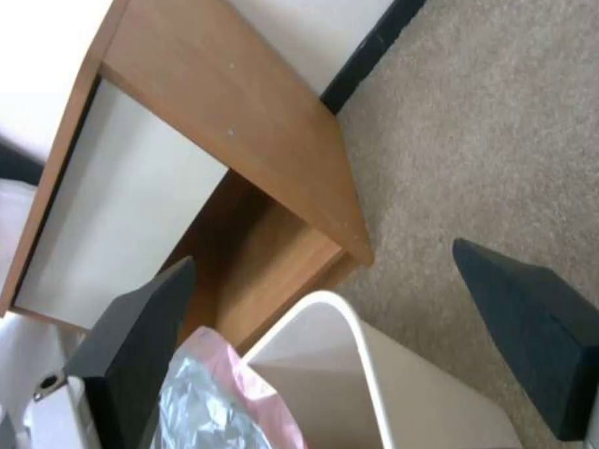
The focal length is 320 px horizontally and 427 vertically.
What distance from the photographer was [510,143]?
0.429 m

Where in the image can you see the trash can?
(352,330)

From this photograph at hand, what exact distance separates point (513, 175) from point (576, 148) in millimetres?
66

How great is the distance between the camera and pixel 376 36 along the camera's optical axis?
649 millimetres

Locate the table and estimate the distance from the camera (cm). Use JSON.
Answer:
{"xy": [233, 119], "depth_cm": 41.5}

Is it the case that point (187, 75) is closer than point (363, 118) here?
Yes

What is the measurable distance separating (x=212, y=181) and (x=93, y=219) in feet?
0.511

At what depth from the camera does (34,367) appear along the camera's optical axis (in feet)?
1.692

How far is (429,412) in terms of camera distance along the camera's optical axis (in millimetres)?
170

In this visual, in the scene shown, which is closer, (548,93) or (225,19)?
(548,93)

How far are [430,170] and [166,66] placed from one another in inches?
15.56

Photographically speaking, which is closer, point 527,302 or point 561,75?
point 527,302

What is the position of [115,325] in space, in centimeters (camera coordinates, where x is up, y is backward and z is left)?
(-2.0, -8.6, 5.0)

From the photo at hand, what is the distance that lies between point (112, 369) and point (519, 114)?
514mm

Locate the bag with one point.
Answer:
(214,409)

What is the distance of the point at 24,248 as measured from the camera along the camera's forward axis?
38.5 cm

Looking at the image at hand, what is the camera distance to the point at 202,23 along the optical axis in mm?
472

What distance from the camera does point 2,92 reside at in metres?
0.617

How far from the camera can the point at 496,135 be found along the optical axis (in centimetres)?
44.8

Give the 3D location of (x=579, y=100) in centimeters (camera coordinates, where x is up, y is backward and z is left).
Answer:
(11.2, -38.2, -33.7)
